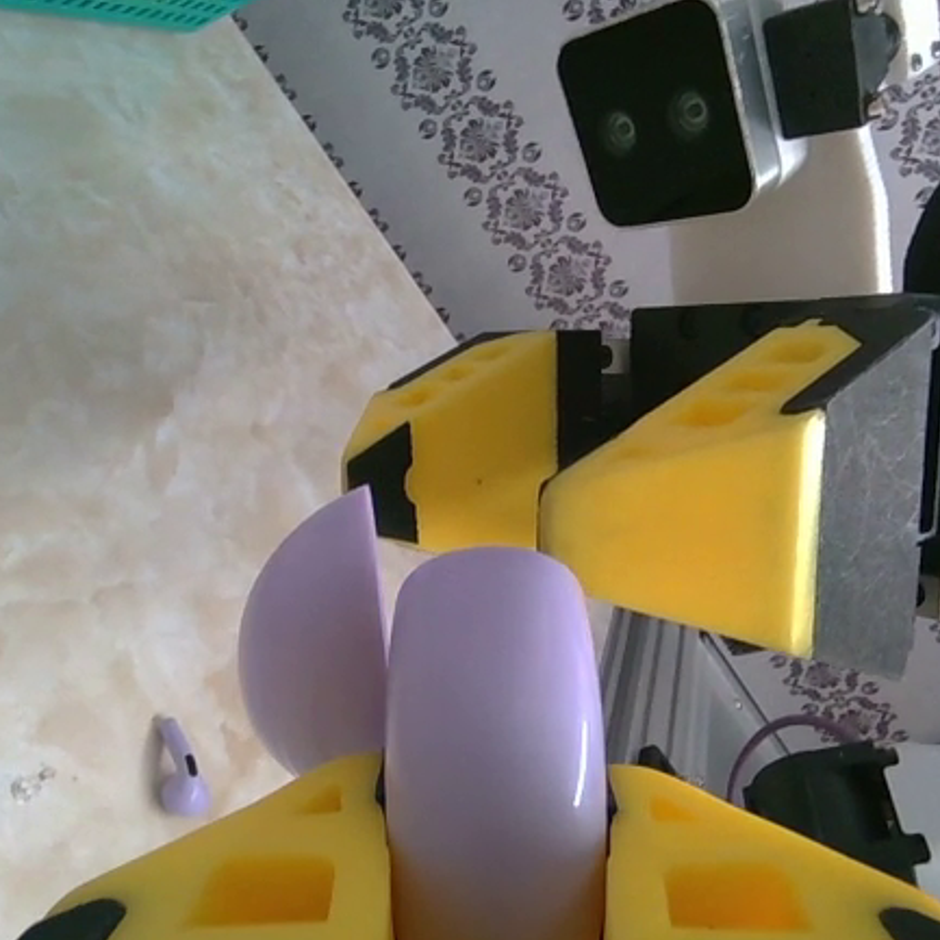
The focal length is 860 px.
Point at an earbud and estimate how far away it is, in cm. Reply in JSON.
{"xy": [183, 789], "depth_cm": 27.1}
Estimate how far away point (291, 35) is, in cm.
63.2
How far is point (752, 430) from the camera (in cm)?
11.5
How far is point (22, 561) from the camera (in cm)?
27.2
